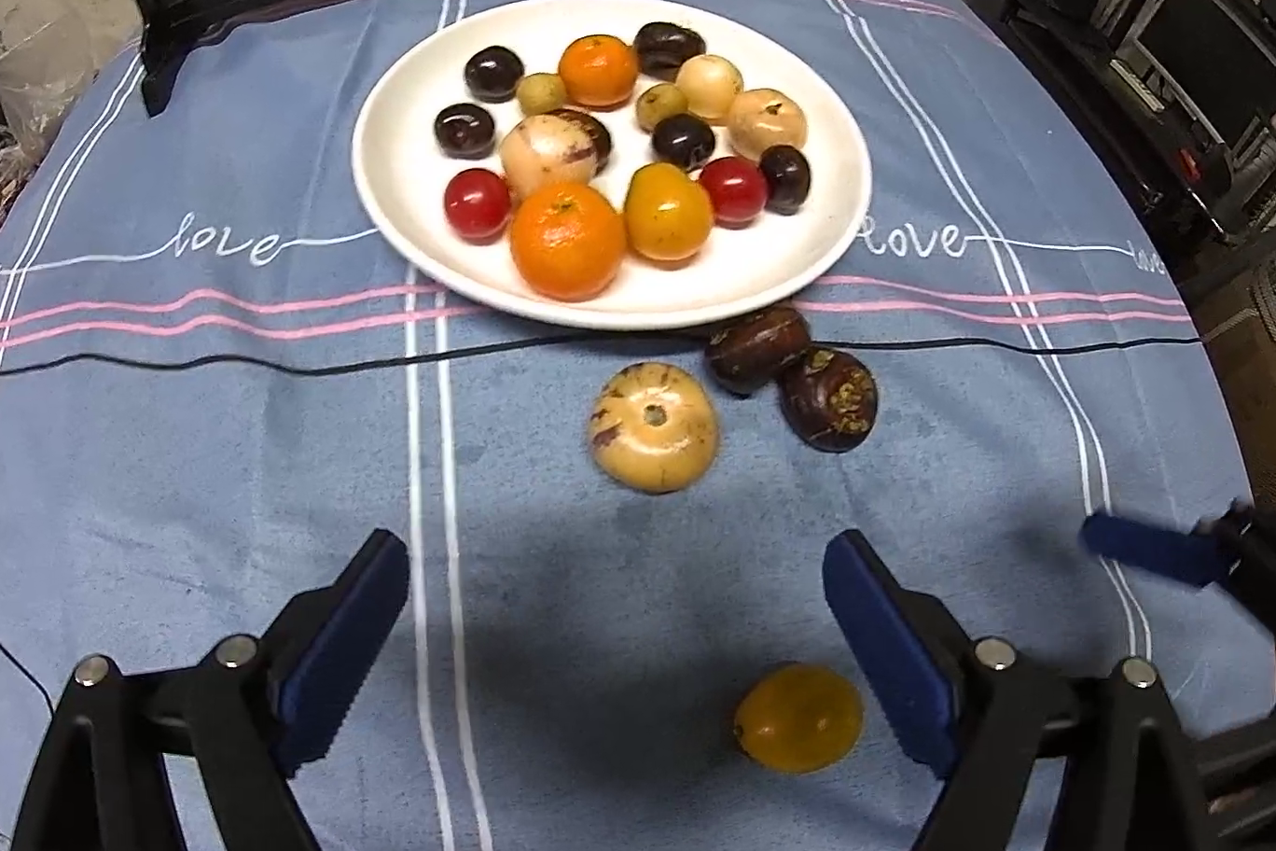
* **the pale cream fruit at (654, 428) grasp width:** 1.8 in.
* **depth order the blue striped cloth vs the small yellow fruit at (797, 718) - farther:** The blue striped cloth.
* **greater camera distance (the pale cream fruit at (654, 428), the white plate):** The white plate.
